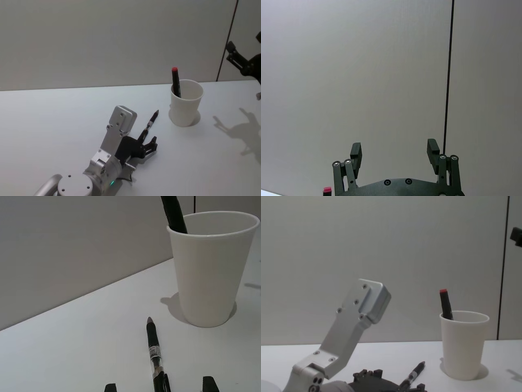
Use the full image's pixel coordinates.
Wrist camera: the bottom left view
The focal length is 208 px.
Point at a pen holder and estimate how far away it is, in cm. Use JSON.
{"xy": [209, 273], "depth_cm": 19.9}
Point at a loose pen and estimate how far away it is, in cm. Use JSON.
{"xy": [156, 363], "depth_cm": 20.8}
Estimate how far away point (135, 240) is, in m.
0.35
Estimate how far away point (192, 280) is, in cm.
21.3
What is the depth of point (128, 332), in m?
0.26
